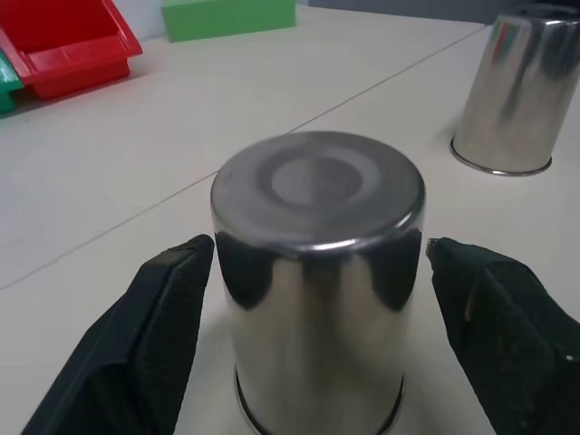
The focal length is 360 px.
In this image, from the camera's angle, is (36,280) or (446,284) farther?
(36,280)

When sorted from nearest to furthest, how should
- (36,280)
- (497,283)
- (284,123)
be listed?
1. (497,283)
2. (36,280)
3. (284,123)

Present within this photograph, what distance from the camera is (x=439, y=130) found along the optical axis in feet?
0.833

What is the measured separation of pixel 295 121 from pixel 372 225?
22.7cm

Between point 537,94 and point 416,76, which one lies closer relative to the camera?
point 537,94

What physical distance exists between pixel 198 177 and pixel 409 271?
0.575ft

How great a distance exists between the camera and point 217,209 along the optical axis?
7.3cm

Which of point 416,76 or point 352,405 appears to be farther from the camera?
point 416,76

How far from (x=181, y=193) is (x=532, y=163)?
20.5 centimetres

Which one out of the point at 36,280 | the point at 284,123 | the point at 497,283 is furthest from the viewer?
the point at 284,123

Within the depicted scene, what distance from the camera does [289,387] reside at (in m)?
0.084

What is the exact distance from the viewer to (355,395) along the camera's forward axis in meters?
0.086

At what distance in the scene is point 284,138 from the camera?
9.6 centimetres

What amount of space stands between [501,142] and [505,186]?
0.025m

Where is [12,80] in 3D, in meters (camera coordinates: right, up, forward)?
(-0.259, 0.129, 0.328)

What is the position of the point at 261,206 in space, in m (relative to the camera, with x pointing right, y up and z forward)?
(-0.006, 0.003, 0.074)

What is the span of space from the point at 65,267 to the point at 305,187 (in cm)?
15.1

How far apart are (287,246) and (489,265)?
0.041m

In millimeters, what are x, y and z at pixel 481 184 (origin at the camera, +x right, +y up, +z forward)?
(110, 20, 203)

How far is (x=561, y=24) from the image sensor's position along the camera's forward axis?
0.538 ft

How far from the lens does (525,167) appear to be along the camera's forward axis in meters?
0.204

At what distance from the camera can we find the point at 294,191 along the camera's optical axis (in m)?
0.077

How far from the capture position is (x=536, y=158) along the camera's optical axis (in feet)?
0.661
